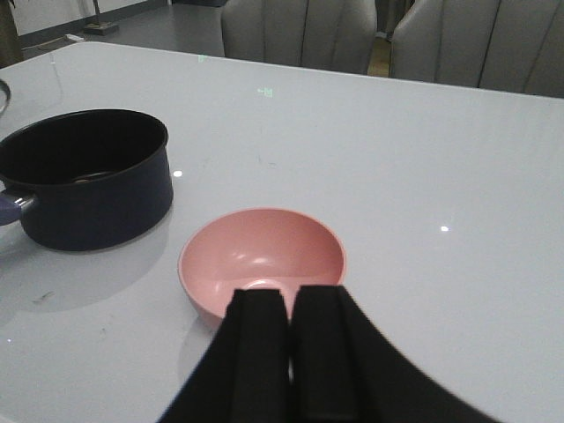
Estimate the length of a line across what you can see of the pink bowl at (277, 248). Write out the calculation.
True size ≈ 13.2 cm
Edges: (180, 277), (343, 250)
Apparent size = √((343 - 180)² + (277 - 250)²) = 165 px
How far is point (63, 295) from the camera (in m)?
0.40
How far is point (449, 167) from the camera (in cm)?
57.5
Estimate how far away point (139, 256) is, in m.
0.44
